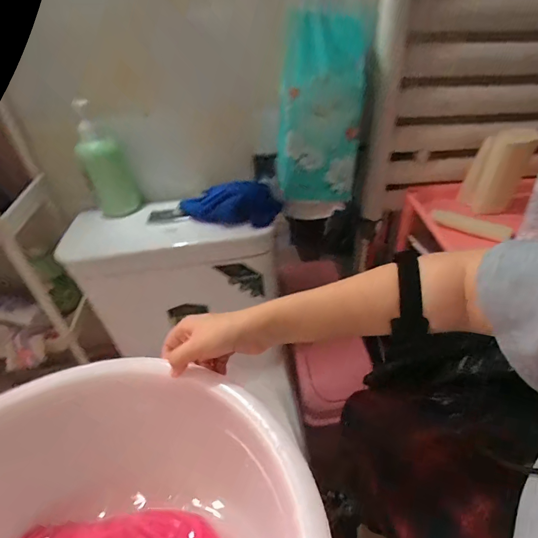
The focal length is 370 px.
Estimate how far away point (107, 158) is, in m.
0.656
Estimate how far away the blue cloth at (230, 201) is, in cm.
67.4
